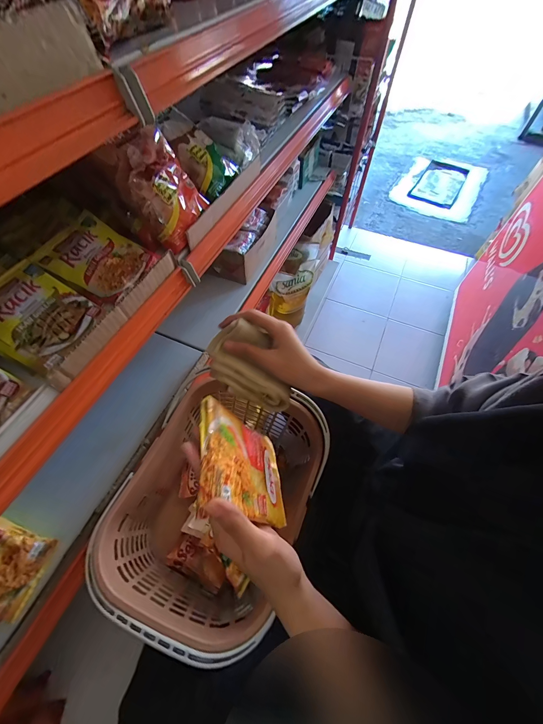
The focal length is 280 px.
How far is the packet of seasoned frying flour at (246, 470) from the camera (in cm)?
28.4
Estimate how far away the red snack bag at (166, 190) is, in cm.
39.6
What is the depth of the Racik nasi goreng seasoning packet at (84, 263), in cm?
36.9
